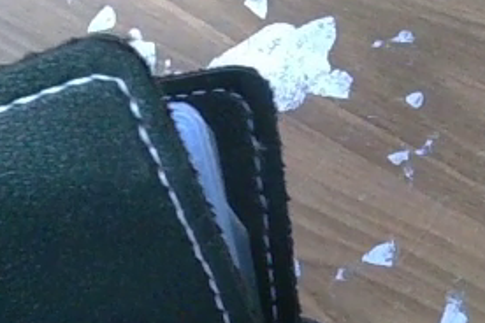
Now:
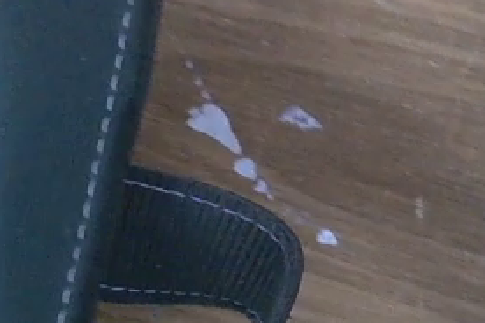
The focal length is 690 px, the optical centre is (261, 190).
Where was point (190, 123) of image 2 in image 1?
out of view
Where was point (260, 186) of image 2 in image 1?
out of view
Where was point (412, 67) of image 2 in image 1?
out of view
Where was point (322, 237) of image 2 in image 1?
out of view
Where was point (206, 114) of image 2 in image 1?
out of view
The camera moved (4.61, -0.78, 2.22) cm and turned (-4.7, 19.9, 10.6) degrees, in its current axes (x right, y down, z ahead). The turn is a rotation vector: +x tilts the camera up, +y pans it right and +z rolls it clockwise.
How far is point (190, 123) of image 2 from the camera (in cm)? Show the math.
In image 1: out of view, so can't triangulate
Depth by eye ~ 15.3 cm
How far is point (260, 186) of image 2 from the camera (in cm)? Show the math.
In image 1: out of view, so can't triangulate
Depth by eye ~ 15.1 cm
